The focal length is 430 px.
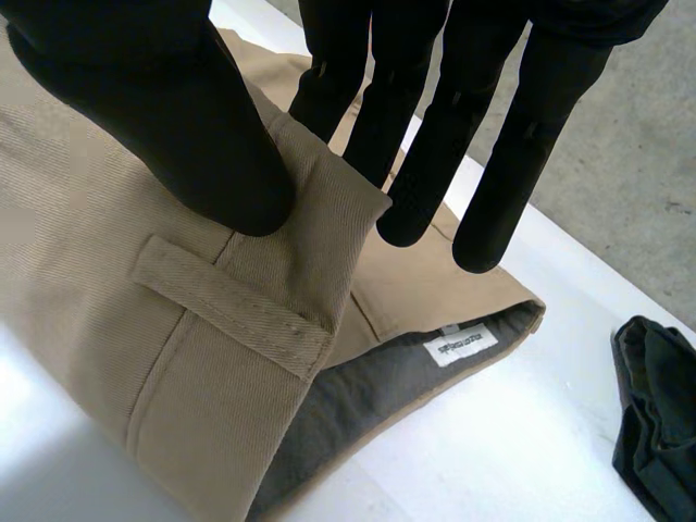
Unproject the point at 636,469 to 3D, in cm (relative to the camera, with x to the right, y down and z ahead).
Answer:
(17.3, 12.5, 25.0)

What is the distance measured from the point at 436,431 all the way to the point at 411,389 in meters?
0.02

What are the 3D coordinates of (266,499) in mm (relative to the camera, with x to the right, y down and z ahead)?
(-29, 90, 157)

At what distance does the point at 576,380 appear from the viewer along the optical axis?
31.2cm

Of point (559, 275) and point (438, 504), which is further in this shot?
point (559, 275)

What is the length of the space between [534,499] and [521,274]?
0.23 m

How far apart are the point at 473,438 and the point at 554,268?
1.005ft

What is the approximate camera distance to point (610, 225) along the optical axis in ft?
1.90

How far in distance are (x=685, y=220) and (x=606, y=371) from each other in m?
0.32

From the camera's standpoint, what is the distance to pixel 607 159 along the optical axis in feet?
1.82

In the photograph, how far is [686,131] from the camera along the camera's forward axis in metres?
0.51

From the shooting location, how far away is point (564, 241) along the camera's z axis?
1.867 ft

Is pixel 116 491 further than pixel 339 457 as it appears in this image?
No

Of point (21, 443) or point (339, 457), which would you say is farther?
point (339, 457)

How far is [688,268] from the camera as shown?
1.801 ft

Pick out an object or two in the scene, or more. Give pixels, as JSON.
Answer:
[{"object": "white label", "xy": [462, 346]}]

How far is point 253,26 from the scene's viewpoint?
1.910 feet

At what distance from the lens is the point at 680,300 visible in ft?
1.85
